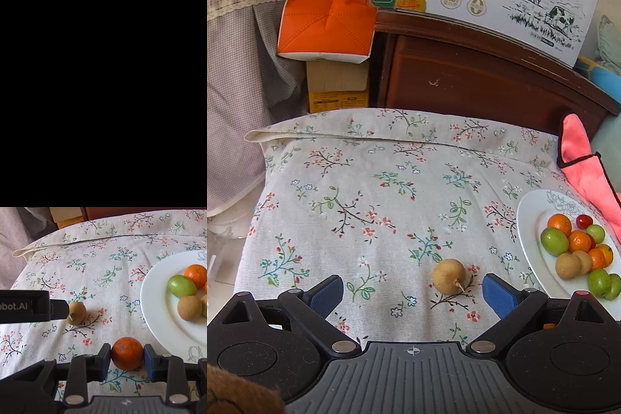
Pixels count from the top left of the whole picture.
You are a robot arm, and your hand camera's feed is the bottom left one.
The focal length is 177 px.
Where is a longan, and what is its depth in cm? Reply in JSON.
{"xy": [76, 313], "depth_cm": 20.7}
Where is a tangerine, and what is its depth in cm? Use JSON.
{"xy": [127, 354], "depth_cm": 13.1}
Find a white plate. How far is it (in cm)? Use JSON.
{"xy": [176, 336], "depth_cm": 17.4}
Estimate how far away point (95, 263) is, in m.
0.299
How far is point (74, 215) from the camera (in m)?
0.495
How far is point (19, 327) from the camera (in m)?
0.232
